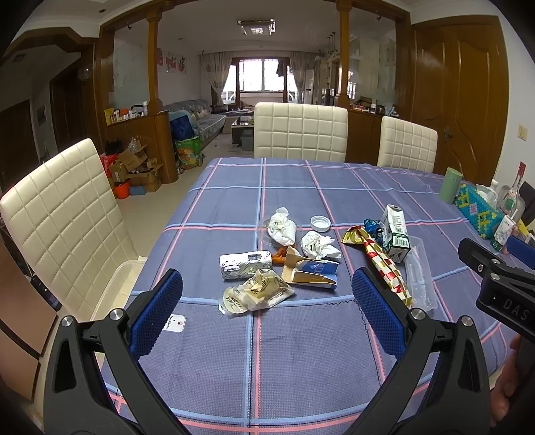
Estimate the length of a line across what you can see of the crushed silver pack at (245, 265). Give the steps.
True span ~ 7.3 cm
Edges: (220, 268), (272, 263)
Span in pixels = sqrt((272 - 220)**2 + (268 - 263)**2) = 52 px
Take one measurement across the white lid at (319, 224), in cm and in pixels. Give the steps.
True span ~ 4.2 cm
Edges: (310, 224), (331, 224)
Span in pixels = 331 - 310 = 21 px
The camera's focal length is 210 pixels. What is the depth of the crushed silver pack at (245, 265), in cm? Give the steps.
Depth = focal length * true span / span in pixels = 210 * 7.3 / 52 = 29.5 cm
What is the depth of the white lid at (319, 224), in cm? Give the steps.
Depth = focal length * true span / span in pixels = 210 * 4.2 / 21 = 42.0 cm
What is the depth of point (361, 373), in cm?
16.5
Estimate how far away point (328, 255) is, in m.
0.31
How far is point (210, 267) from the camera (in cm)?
30.7
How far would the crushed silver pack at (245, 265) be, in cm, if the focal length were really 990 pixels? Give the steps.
Depth = focal length * true span / span in pixels = 990 * 7.3 / 52 = 139.0 cm
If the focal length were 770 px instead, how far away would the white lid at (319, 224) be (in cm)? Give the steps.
Depth = focal length * true span / span in pixels = 770 * 4.2 / 21 = 154.0 cm
